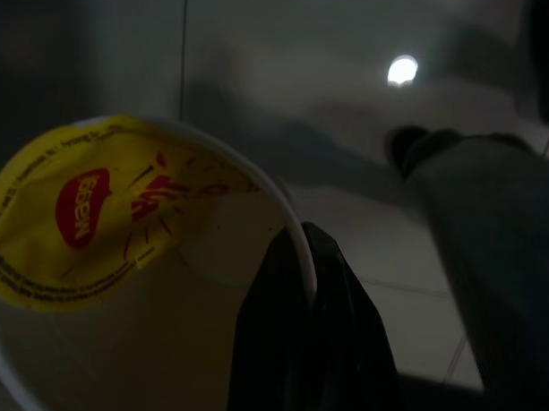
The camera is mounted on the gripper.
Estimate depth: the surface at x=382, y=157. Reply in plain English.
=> The camera is 62.5 centimetres from the surface at x=382, y=157.
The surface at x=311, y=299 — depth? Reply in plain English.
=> Estimated at 7.1 centimetres.
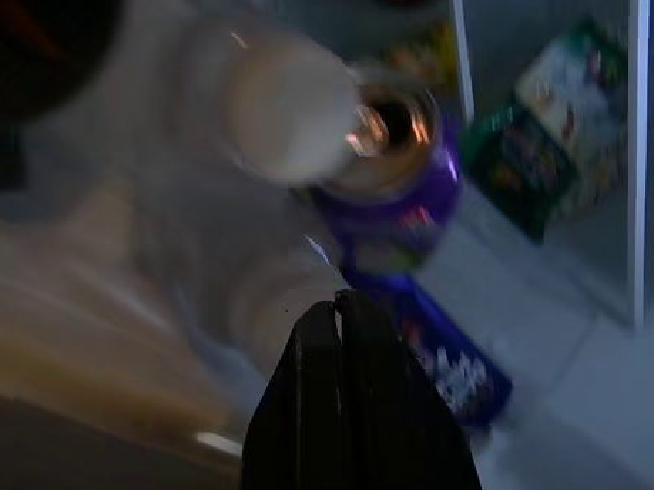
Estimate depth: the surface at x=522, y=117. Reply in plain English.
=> The camera is 47.7 centimetres from the surface at x=522, y=117.
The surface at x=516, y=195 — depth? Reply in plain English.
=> Estimated at 50.0 centimetres.
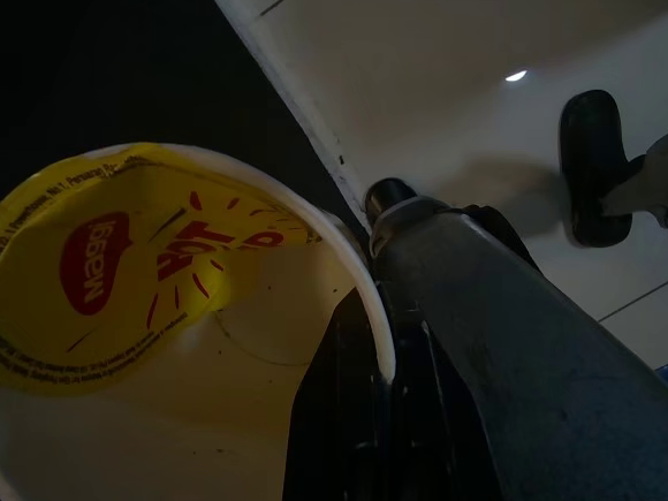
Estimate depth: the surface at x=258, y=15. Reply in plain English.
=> The camera is 53.9 centimetres from the surface at x=258, y=15.
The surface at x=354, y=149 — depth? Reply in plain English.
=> Estimated at 58.4 centimetres.
